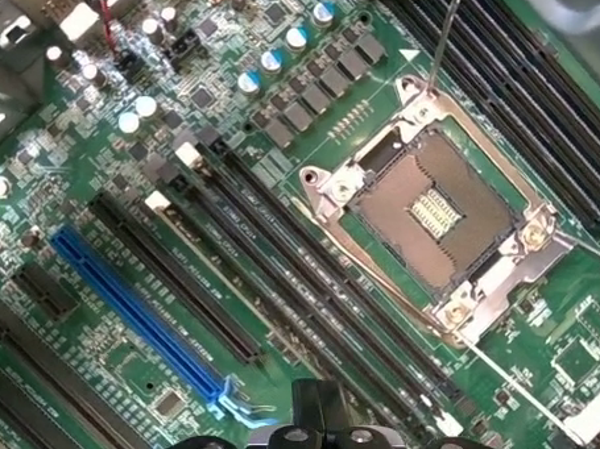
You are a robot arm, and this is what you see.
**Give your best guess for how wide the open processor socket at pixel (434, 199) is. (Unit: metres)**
0.085 metres

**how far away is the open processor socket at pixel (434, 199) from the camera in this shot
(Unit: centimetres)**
22.0 centimetres

